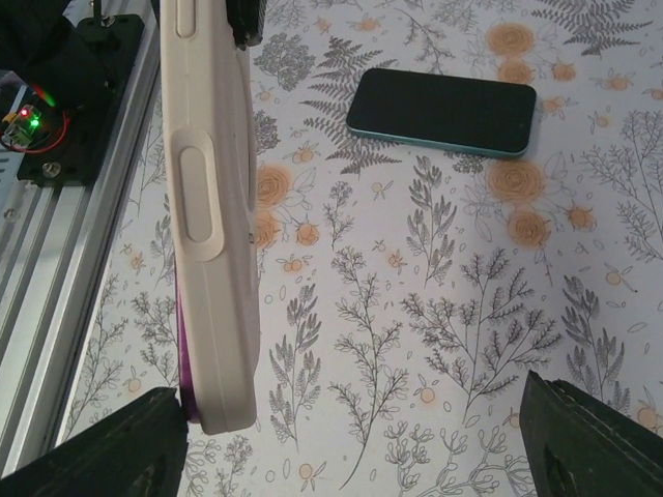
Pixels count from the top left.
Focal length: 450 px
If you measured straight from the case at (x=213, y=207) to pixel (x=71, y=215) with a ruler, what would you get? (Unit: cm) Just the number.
35.3

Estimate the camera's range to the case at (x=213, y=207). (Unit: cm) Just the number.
9.2

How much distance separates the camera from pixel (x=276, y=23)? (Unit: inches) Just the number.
17.5

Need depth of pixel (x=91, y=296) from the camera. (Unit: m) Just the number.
0.354

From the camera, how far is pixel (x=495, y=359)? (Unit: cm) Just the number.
28.2

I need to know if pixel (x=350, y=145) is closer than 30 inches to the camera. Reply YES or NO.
YES

